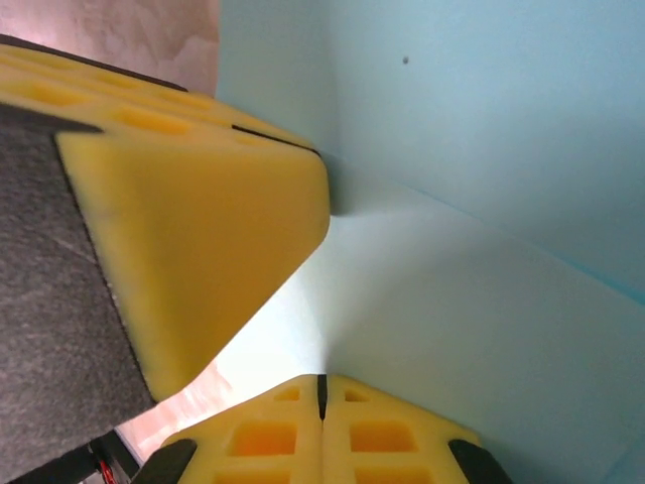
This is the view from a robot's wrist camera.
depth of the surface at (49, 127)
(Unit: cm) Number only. 3.8
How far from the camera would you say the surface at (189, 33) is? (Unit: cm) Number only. 8.8
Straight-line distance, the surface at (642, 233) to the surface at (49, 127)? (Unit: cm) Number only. 6.3
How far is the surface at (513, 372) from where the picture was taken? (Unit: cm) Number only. 6.0
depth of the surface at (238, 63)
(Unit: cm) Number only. 8.0
